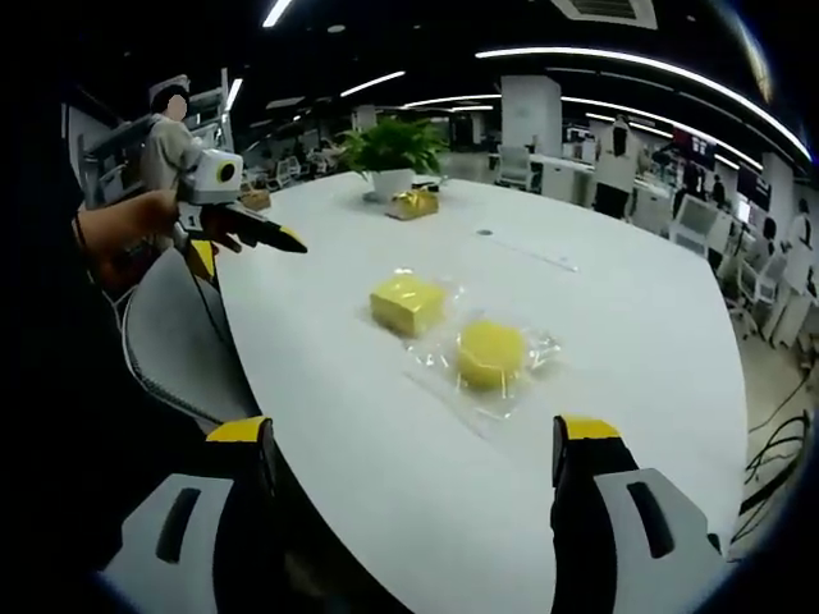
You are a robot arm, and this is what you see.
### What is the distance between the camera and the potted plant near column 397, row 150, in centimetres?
Estimated at 77.9 centimetres.

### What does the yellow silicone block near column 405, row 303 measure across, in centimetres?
Probably around 9.5 centimetres.

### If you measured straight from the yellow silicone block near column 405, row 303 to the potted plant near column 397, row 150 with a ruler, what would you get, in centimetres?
About 65.9 centimetres, straight-line.

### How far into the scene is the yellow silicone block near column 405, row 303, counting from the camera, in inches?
Estimated at 13.6 inches.

